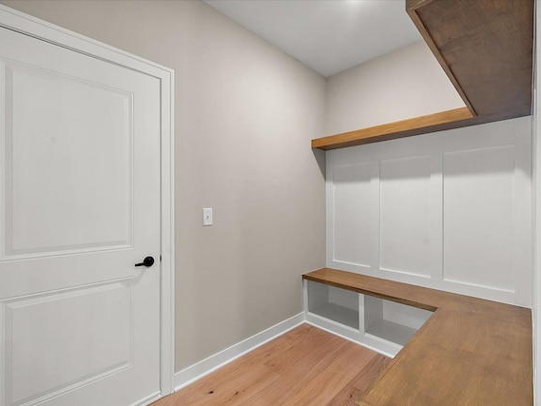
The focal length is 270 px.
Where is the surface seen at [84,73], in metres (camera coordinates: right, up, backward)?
(-0.97, 0.67, -1.37)

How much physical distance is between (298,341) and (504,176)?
2035 millimetres

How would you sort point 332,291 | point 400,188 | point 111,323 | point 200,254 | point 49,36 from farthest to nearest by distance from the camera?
1. point 332,291
2. point 400,188
3. point 200,254
4. point 111,323
5. point 49,36

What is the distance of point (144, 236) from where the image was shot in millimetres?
1602

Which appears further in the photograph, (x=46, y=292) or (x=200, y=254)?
(x=200, y=254)

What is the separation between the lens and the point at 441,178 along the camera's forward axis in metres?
2.22

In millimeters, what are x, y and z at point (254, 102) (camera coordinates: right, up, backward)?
(-138, 843, -2257)

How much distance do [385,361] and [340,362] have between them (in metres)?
0.35

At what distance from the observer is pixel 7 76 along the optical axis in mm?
1165

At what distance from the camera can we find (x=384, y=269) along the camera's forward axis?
254cm

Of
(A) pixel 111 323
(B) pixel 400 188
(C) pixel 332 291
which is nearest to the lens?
(A) pixel 111 323

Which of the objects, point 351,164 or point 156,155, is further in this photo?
point 351,164

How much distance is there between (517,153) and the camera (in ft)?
6.29

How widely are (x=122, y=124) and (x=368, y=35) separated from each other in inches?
80.6

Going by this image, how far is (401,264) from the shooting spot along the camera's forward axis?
2.44 meters

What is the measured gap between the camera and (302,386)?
179 cm

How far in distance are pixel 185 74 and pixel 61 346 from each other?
1.72 metres

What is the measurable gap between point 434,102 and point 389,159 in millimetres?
560

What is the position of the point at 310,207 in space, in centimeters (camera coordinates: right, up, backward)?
(41, -5, -280)

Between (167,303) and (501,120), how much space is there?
2.60 m

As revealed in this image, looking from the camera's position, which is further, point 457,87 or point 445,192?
point 445,192

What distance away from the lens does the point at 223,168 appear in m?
2.03

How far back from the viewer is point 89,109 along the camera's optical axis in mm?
1395
